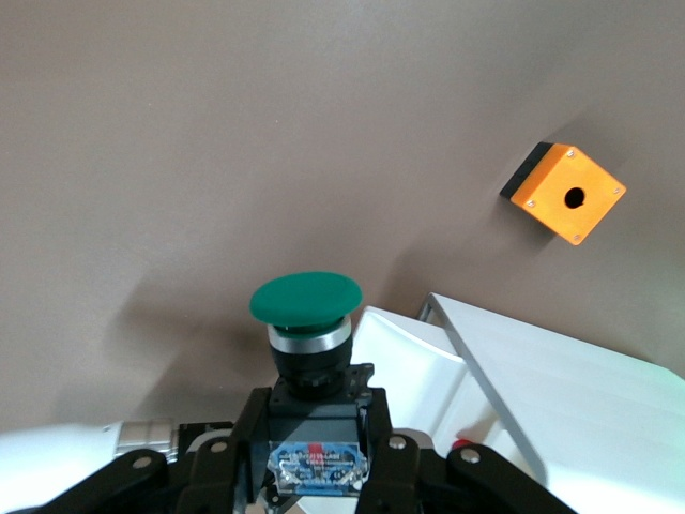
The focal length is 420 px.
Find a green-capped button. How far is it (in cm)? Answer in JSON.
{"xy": [313, 299], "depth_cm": 14.0}
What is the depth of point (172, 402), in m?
0.548
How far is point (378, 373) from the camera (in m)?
0.451
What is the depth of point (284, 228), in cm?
47.1
